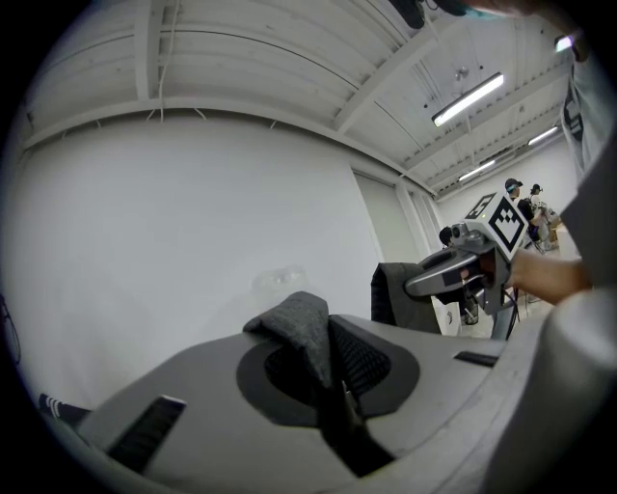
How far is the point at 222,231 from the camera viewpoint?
2.398ft

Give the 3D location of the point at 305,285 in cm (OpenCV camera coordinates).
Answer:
(-5.5, 19.4, 64.5)

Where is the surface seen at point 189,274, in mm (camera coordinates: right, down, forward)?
(-638, 160, 579)

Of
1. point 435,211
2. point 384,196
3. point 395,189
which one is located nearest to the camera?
point 384,196

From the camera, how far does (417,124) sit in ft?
5.016

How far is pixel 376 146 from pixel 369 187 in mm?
703

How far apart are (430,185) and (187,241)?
4740mm

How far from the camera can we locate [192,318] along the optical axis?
1.705 feet

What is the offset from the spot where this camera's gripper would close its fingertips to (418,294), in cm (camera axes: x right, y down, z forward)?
(12.9, 1.7, 5.7)

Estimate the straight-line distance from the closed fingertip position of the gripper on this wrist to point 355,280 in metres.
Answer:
1.062

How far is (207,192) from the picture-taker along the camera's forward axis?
0.742 metres

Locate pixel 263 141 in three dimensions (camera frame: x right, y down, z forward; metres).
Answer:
(-0.473, -0.896, 1.088)

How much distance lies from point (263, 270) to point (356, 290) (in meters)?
0.705

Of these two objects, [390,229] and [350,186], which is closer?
[350,186]

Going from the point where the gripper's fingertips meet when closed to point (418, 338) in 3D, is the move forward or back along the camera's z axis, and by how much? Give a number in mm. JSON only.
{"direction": "back", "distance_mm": 52}

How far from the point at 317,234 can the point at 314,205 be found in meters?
0.260

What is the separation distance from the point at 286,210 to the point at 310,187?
348 millimetres

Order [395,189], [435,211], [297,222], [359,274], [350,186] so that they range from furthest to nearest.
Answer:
[435,211]
[395,189]
[350,186]
[359,274]
[297,222]

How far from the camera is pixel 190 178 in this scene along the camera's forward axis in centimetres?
70.0

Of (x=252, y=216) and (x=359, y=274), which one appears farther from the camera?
(x=359, y=274)

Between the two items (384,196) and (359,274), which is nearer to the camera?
(359,274)

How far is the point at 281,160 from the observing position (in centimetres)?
111.9

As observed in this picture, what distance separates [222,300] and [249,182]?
0.759 m

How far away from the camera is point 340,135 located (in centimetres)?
145.6

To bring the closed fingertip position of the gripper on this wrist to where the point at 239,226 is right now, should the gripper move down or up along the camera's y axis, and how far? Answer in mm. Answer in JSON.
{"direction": "up", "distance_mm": 150}

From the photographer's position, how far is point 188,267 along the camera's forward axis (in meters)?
0.585

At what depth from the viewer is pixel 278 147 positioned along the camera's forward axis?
1.147 meters
